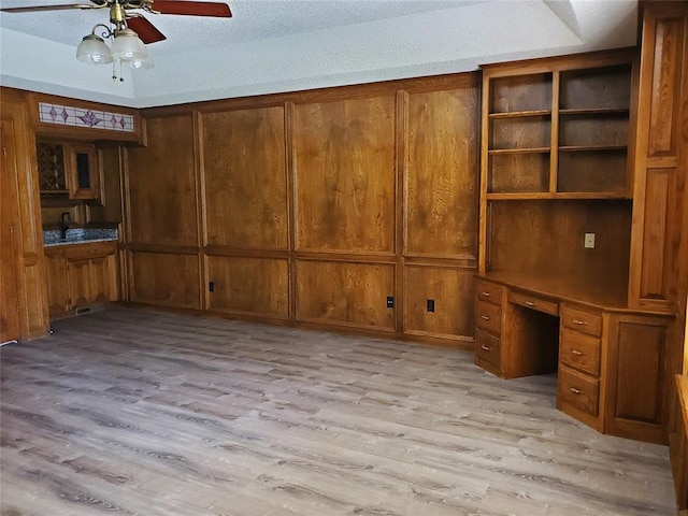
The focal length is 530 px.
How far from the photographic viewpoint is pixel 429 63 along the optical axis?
4.46 meters

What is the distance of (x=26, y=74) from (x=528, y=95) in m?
4.49

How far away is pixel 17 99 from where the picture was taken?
520 cm

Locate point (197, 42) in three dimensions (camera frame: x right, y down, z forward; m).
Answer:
(-1.38, -2.02, 4.99)

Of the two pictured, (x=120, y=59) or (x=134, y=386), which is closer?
(x=120, y=59)

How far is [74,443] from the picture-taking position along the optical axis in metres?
3.14

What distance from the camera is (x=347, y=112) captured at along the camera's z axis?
5277 millimetres

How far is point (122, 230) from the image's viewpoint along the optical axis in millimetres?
6938

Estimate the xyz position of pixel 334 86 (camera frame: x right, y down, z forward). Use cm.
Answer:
(-9, -168, 521)

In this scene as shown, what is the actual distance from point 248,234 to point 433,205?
220 centimetres

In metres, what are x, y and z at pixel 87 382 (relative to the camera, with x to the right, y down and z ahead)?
(-2.01, 0.97, 4.17)

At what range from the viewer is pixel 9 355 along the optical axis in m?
4.88

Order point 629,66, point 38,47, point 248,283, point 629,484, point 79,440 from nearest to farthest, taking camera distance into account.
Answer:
point 629,484 < point 79,440 < point 629,66 < point 38,47 < point 248,283

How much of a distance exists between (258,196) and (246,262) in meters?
0.78

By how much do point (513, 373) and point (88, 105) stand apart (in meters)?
5.25

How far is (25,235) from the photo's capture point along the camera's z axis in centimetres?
537

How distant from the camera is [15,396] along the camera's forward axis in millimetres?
3889

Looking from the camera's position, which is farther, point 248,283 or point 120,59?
point 248,283

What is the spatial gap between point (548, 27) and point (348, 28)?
1.62 m

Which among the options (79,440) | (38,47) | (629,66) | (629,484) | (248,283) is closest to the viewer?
(629,484)

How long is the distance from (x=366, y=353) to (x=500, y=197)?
181 centimetres

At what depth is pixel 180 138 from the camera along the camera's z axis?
20.8 ft

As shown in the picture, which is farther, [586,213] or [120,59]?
[586,213]
